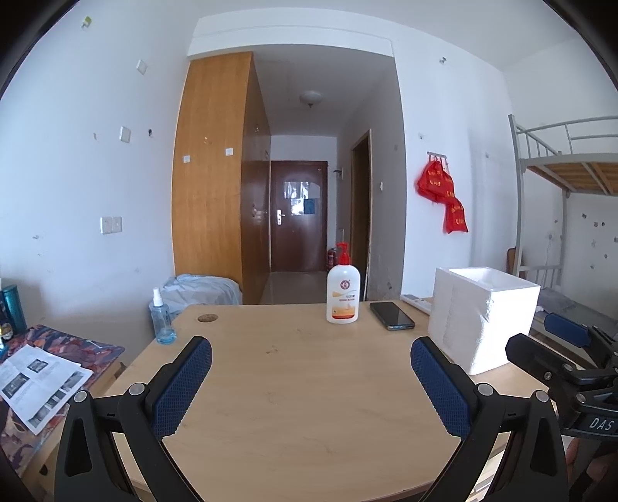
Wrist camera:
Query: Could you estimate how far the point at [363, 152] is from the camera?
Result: About 2.74 m
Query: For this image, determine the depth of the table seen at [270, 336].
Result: About 0.52 m
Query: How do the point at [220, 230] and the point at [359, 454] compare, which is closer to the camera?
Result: The point at [359, 454]
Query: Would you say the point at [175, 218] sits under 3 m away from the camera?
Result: Yes
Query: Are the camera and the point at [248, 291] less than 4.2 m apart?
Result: Yes
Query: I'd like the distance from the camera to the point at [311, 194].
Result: About 4.15 m
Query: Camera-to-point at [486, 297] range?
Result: About 0.30 m
